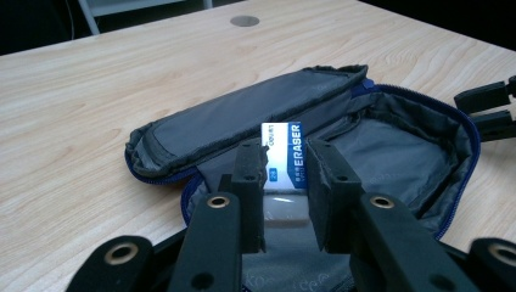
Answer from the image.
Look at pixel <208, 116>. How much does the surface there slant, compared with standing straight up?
75°

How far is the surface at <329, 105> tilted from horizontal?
74°

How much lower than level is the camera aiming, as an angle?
46°

